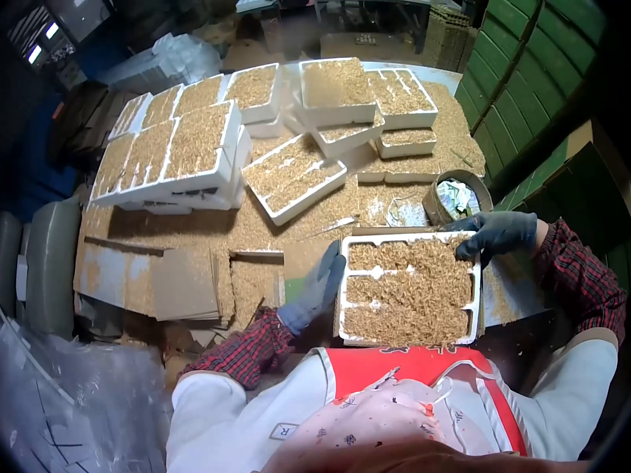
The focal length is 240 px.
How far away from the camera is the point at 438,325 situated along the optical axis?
325mm

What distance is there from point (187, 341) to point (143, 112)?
4.473 ft

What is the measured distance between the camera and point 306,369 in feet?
0.966

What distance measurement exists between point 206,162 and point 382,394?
0.553 m

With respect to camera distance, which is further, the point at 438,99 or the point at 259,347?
the point at 438,99

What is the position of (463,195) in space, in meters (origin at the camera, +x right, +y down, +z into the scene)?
(0.455, -0.120, 0.633)

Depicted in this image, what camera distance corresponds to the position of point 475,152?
0.688 metres

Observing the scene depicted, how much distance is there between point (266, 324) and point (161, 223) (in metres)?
0.633

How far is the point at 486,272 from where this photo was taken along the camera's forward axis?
0.666m

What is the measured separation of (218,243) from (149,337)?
1.293 metres

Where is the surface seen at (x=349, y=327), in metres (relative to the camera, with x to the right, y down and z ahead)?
(0.061, 0.158, 0.398)

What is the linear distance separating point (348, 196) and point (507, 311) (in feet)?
2.269

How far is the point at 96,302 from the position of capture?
0.942 metres

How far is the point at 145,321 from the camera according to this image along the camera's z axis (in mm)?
1245

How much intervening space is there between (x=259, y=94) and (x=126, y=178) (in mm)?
483

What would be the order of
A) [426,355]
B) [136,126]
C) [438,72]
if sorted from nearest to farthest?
1. [426,355]
2. [136,126]
3. [438,72]

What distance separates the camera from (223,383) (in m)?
0.288

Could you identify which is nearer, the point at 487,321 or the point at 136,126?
the point at 487,321

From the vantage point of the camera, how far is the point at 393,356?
0.953ft

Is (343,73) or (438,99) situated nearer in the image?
(343,73)

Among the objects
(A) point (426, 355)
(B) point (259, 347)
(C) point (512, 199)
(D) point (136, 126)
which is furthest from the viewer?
(D) point (136, 126)

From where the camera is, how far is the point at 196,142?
20.66 inches

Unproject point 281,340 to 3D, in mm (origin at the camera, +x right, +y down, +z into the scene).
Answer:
(-50, 156, 339)
